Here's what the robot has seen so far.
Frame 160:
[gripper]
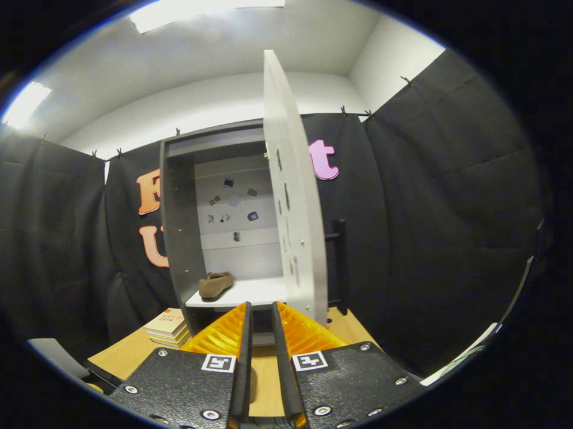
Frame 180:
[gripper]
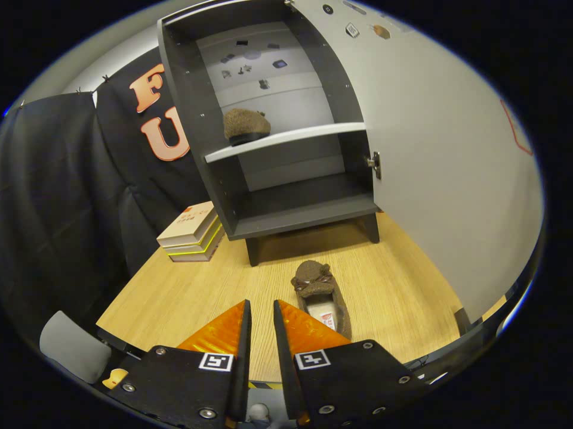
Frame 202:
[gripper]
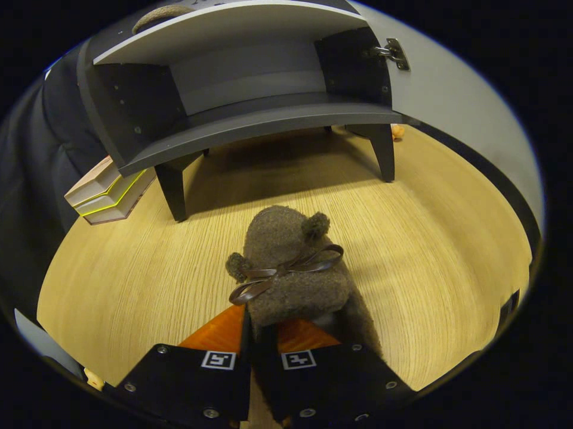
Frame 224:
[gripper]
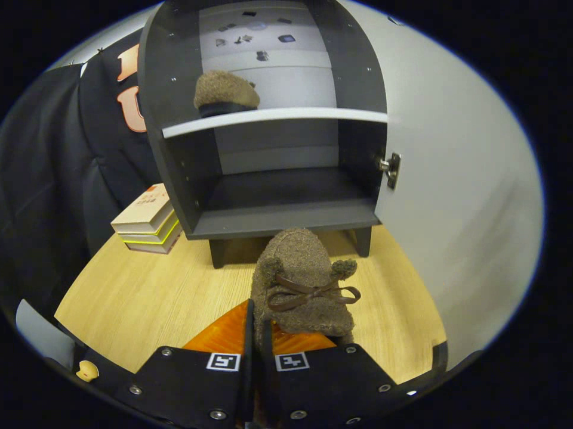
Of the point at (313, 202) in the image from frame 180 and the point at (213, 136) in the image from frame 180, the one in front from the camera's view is the point at (213, 136) in the image from frame 180.
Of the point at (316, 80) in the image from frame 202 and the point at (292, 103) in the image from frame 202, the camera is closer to the point at (292, 103) in the image from frame 202.
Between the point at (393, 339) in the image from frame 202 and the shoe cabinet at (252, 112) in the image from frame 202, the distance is 31cm.
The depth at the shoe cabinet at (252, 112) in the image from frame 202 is 22cm.
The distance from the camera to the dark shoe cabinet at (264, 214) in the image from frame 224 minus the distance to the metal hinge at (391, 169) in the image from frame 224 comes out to 11cm.
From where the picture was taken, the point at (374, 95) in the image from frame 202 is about 22cm away.
